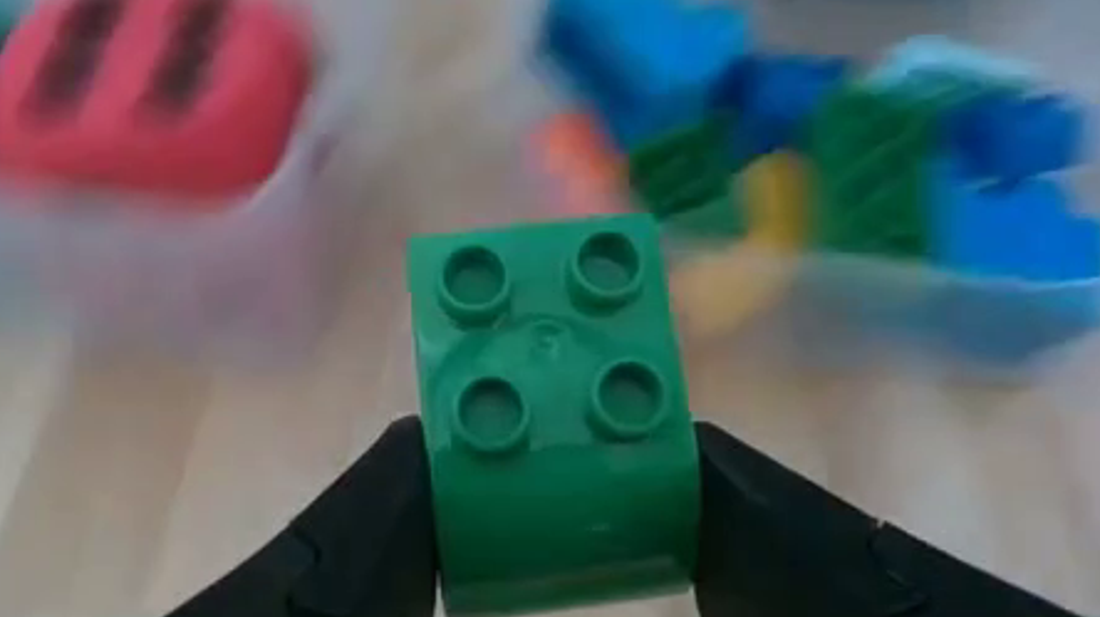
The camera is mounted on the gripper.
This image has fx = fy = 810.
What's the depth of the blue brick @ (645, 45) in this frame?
Seen from the camera, the blue brick @ (645, 45) lies at a depth of 24.9cm.
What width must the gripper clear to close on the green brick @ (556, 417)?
Side to side, the width of the green brick @ (556, 417) is about 3.1cm.
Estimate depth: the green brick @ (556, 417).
The depth of the green brick @ (556, 417) is 9.2cm.
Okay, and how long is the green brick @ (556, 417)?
The maximum extent of the green brick @ (556, 417) is roughly 4.6cm.
